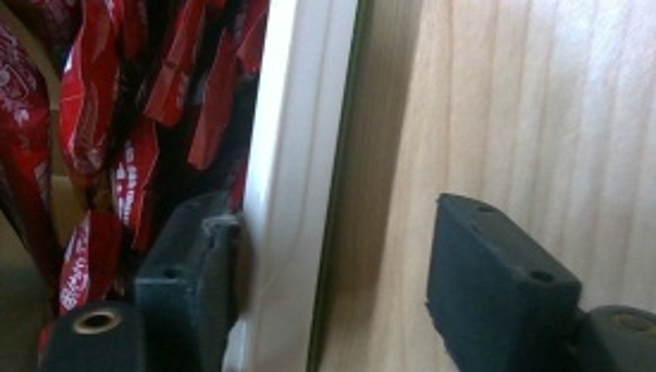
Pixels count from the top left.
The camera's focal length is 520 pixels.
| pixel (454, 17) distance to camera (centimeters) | 14.8 |
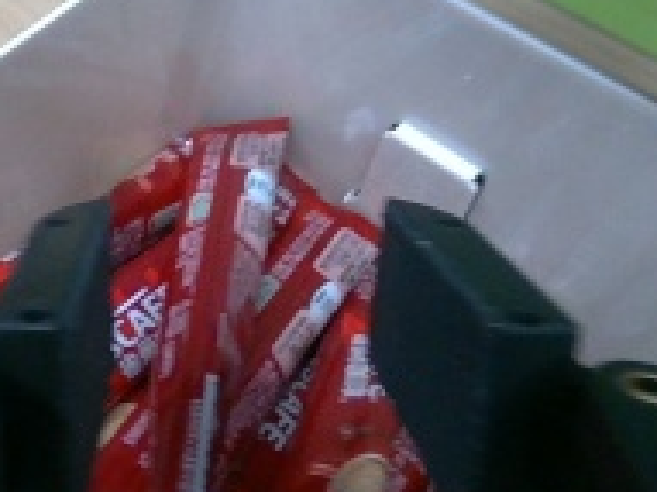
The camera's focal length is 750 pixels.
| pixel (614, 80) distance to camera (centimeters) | 15.1 |
